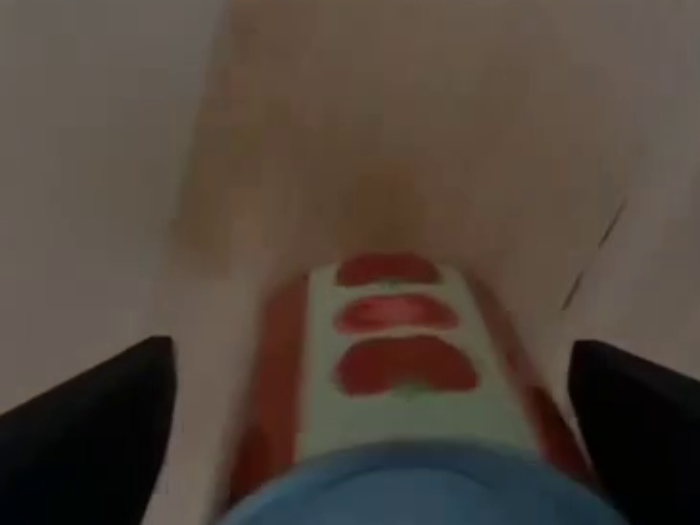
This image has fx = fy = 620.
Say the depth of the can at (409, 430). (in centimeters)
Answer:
7.7 cm
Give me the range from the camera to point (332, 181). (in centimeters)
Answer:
12.0 cm
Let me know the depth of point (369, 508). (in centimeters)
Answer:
8.1 cm
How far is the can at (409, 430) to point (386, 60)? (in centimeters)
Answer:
6.7 cm
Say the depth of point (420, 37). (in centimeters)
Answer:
11.0 cm
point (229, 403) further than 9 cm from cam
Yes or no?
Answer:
yes
